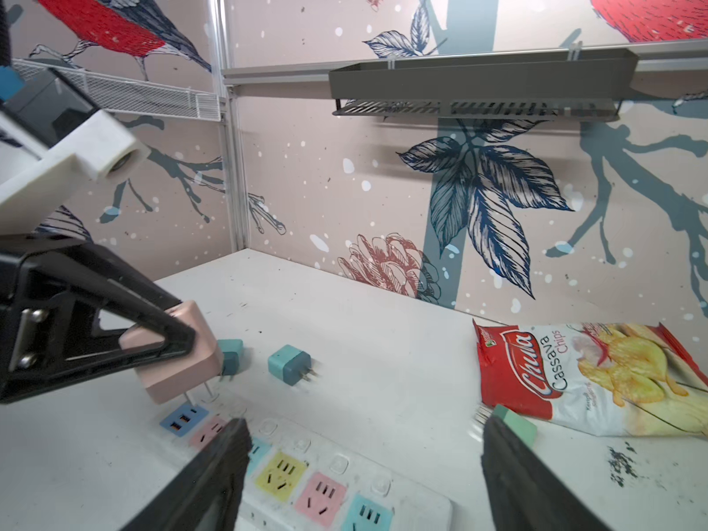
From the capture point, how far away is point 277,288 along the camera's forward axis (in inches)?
25.85

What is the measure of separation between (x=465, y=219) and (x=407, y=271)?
169 millimetres

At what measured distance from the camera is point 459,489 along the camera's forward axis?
0.293 metres

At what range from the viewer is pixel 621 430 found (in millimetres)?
335

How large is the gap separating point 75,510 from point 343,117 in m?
0.679

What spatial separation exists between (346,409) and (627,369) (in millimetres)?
353

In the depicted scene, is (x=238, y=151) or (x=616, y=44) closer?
(x=616, y=44)

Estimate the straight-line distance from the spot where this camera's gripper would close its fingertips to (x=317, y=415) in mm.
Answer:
300

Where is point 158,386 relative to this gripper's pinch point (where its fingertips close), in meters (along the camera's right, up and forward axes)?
(-0.119, -0.019, 0.088)

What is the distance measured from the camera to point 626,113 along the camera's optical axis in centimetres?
42.6

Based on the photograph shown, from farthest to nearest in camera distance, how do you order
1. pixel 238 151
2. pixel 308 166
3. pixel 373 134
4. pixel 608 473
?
pixel 238 151 → pixel 308 166 → pixel 373 134 → pixel 608 473

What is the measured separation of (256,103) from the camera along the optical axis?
0.763 metres

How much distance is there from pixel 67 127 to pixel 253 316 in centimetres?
43.2

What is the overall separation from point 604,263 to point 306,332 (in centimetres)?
51.9

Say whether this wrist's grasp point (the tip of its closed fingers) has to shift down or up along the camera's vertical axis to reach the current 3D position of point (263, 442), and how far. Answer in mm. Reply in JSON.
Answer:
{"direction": "down", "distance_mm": 114}

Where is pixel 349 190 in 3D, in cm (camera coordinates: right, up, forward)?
(-0.9, 16.8, 70.4)

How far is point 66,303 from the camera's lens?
0.493ft

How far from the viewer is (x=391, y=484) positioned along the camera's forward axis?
0.872 feet

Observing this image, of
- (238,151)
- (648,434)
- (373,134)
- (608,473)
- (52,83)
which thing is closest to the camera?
(52,83)

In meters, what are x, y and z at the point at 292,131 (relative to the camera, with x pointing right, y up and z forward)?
(-0.150, 0.310, 0.736)

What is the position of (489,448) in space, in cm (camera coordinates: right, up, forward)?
(4.0, -5.1, 8.7)

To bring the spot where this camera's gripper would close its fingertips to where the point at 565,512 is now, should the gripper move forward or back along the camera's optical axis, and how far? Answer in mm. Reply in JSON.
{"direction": "back", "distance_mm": 36}

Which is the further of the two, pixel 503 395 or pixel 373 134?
pixel 373 134

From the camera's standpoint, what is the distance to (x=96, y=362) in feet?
0.528

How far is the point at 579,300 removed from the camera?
1.716 feet

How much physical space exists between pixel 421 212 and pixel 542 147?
9.39 inches

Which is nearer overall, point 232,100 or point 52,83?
point 52,83
